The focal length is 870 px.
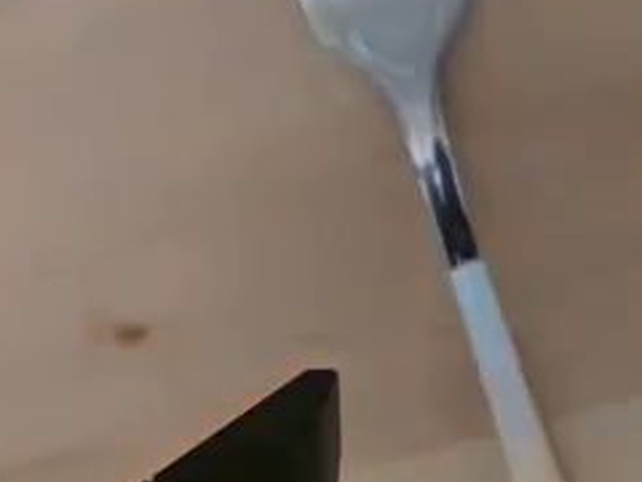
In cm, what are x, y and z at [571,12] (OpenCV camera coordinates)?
(3.7, -3.4, 12.4)

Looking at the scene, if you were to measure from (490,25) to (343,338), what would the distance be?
0.055 m

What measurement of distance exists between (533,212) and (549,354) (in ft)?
0.078

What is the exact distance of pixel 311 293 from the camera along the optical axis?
5.56 inches

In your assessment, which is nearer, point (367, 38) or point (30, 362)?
point (367, 38)

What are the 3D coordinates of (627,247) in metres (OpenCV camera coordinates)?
(0.048, 0.001, 0.130)

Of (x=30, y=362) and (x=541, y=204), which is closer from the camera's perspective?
(x=541, y=204)

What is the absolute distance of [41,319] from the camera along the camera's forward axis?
0.499 ft

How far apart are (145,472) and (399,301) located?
0.055 meters

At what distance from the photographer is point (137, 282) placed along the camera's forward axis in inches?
5.78

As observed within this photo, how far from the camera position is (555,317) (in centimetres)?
13.5

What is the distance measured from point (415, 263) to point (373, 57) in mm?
33

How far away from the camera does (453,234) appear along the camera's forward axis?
13.4cm

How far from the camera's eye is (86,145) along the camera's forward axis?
0.468 ft

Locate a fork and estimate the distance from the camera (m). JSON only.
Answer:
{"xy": [448, 234], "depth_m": 0.134}

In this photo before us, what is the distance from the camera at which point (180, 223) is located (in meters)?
0.143

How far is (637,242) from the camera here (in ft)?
0.425
